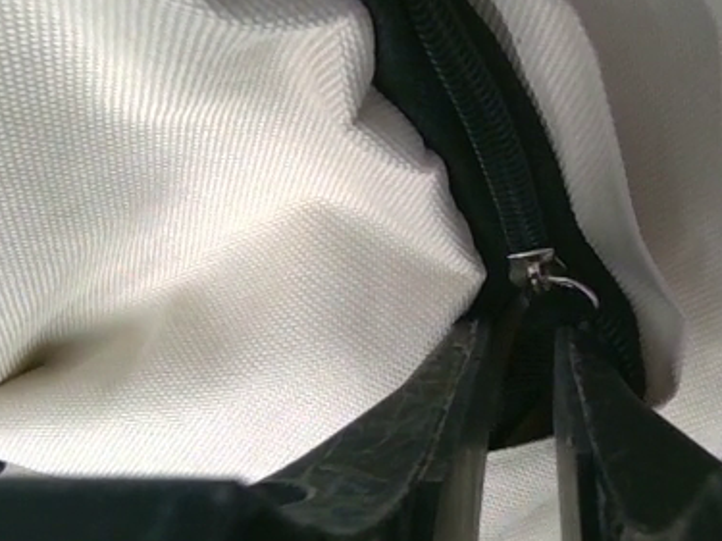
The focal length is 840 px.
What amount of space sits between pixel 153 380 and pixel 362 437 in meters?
0.075

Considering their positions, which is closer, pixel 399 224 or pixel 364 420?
pixel 364 420

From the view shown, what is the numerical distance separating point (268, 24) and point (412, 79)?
0.069 feet

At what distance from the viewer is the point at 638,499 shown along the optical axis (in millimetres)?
70

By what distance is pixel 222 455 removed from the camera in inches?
6.42

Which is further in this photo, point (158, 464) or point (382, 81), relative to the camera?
point (158, 464)

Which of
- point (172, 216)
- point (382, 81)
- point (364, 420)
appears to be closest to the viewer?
point (364, 420)

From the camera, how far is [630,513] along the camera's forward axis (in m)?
0.066

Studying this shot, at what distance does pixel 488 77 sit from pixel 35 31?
63mm

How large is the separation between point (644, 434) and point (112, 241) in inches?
3.84

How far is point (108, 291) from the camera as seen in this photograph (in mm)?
159

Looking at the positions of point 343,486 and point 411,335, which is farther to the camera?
point 411,335

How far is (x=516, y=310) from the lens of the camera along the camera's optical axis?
0.441 feet

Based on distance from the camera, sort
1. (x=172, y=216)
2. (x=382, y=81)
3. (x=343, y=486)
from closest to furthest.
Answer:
(x=343, y=486) < (x=382, y=81) < (x=172, y=216)

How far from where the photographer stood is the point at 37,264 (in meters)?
0.154

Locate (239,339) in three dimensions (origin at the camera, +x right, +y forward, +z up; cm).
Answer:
(-2.0, 15.2, -1.2)

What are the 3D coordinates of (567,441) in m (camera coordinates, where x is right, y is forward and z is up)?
(0.029, 0.116, -0.025)

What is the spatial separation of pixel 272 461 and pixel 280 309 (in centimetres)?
3.2

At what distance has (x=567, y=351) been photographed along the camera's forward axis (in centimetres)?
12.5

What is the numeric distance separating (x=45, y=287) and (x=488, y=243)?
0.078 meters

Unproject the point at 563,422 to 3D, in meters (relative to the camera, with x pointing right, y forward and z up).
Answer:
(0.029, 0.119, -0.022)

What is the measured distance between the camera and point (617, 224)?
12.5 cm

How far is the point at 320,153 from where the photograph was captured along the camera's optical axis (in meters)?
0.129
